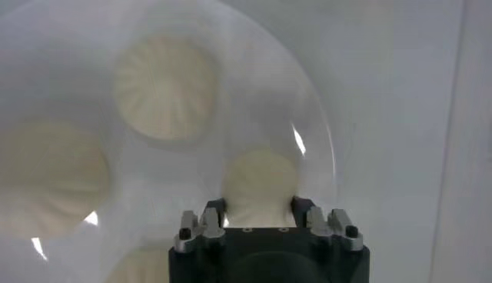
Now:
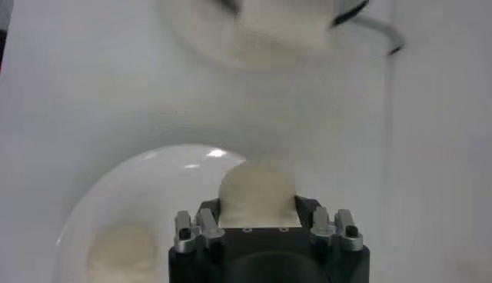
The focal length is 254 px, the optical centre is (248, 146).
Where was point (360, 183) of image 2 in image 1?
[421, 94]
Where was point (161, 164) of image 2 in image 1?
[113, 17]
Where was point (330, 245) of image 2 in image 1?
on the gripper
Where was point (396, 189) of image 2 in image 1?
[466, 109]
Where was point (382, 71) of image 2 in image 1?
out of view
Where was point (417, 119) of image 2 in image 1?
out of view
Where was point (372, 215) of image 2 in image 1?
[433, 142]
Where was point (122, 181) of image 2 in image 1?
[37, 38]
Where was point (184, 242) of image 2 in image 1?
on the gripper
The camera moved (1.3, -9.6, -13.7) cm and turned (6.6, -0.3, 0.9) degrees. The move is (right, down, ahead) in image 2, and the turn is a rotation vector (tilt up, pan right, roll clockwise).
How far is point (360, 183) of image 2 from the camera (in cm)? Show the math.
In image 1: (421, 94)
Lens distortion: small
With the camera's turn undone = (421, 94) rotated by (-6.6, 0.3, -0.9) degrees = (419, 121)
Disparity in y = 121 - 183 = -62 px
Pixels from centre = 121 - 146 = -25 px
Depth = (focal length * move down - pixels from centre * move ahead) / disparity = (254 * (-9.6) - (-25) * (-13.7)) / (-62) = (-2438.4 - 342.5) / (-62) = -2780.9 / (-62) = 44.9 cm
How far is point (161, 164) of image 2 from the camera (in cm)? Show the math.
In image 1: (113, 17)
Lens distortion: small
With the camera's turn undone = (113, 17) rotated by (-6.6, 0.3, -0.9) degrees = (120, 54)
Disparity in y = 54 - 164 = -110 px
Pixels from centre = 54 - 146 = -92 px
Depth = (focal length * move down - pixels from centre * move ahead) / disparity = (254 * (-9.6) - (-92) * (-13.7)) / (-110) = (-2438.4 - 1260.4) / (-110) = -3698.8 / (-110) = 33.6 cm
